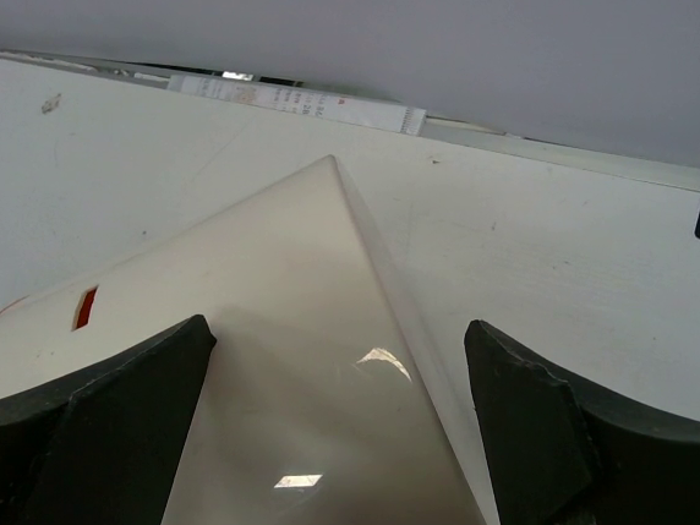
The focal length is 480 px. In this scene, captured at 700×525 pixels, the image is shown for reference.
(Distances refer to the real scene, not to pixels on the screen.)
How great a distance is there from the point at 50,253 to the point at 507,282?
48.5 cm

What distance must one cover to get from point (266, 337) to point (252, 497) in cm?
4.6

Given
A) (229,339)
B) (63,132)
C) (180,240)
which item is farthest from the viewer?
(63,132)

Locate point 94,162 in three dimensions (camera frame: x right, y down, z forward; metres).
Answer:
(-0.297, -0.117, 0.563)

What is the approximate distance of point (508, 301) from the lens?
14.73 inches

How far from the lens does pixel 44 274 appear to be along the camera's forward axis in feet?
1.730

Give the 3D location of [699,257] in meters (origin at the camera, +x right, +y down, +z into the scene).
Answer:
(0.257, -0.004, 0.344)

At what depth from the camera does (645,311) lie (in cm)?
34.3

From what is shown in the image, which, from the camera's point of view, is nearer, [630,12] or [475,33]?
[630,12]

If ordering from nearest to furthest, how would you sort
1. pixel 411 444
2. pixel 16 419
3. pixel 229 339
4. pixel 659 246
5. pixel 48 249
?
pixel 16 419, pixel 411 444, pixel 229 339, pixel 659 246, pixel 48 249

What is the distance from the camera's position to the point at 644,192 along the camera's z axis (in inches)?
14.67

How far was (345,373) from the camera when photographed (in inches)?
5.37

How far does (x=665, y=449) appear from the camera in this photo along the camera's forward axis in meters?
0.055

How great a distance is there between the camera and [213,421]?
143 millimetres

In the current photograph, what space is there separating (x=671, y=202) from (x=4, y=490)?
42.9 centimetres

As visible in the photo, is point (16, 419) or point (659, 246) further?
point (659, 246)

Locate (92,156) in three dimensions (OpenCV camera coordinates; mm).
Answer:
(-303, -125, 568)

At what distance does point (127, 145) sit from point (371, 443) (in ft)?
1.747

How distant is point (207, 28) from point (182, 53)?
0.081 meters

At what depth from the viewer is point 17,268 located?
1.782 feet

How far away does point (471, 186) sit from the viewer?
41.6 cm

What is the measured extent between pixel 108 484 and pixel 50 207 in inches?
22.48

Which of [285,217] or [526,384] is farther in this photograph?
[285,217]
